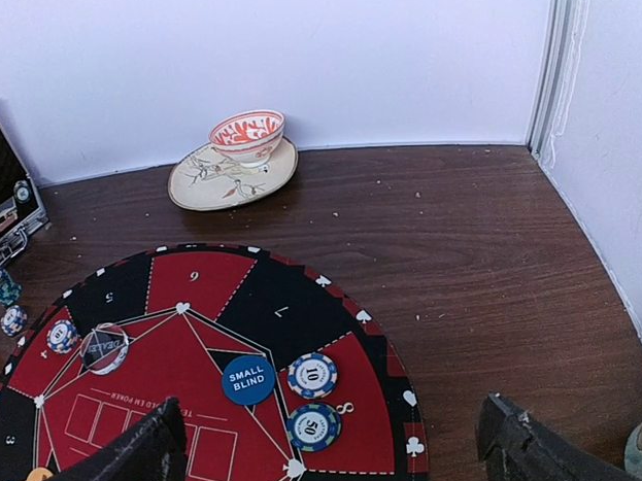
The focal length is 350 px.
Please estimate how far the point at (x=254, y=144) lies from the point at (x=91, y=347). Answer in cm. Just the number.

32.6

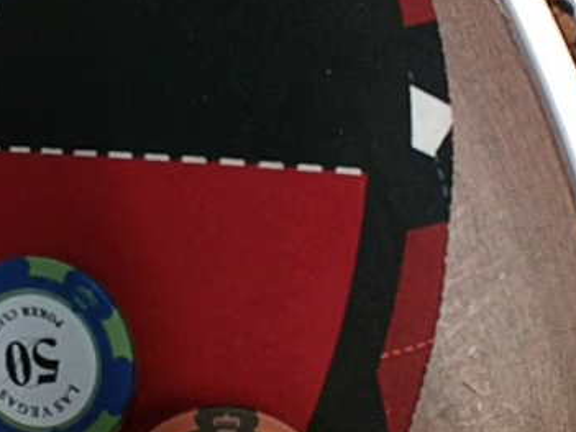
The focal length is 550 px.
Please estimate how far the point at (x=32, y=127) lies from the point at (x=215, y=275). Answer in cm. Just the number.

5.0

